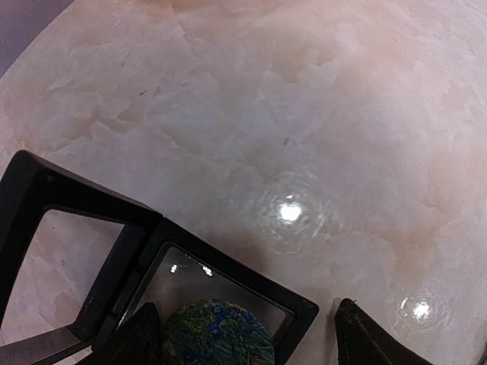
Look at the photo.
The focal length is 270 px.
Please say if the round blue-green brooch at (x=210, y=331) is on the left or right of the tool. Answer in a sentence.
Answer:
Relative to the end effector, the round blue-green brooch at (x=210, y=331) falls on the left.
